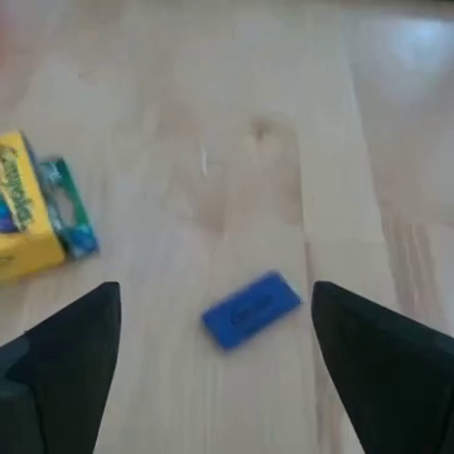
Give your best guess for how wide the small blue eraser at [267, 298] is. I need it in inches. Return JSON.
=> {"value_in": 0.8}
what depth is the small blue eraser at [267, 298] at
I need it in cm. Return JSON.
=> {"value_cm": 20.1}
